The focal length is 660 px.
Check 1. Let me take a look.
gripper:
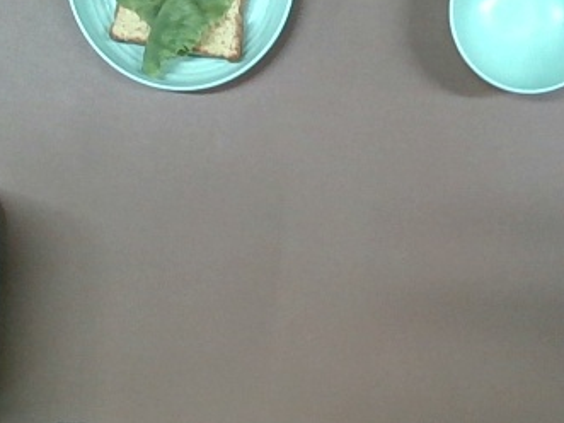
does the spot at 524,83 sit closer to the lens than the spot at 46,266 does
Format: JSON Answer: {"result": true}
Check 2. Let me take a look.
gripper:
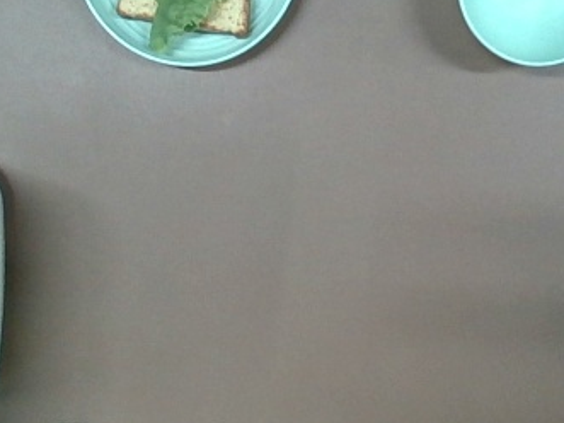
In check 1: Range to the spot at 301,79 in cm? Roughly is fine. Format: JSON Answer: {"result_cm": 60}
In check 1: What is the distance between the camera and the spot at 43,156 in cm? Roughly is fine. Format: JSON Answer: {"result_cm": 63}
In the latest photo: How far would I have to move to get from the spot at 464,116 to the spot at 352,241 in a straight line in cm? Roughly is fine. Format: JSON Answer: {"result_cm": 15}
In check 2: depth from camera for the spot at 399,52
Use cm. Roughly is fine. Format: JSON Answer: {"result_cm": 59}
